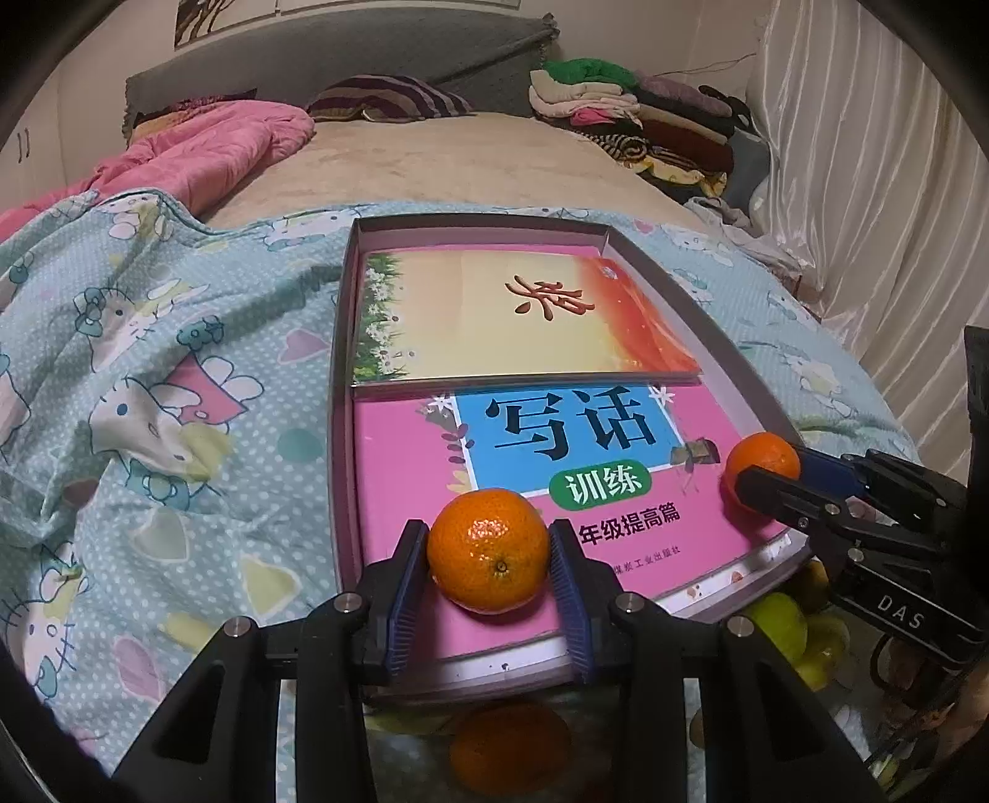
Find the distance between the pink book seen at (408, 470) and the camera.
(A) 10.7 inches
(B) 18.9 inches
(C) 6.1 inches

C

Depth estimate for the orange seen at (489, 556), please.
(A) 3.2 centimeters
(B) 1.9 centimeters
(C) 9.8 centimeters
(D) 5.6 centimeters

C

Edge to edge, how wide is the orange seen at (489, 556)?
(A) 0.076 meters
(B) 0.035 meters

B

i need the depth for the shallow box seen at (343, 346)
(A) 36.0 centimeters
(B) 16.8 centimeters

B

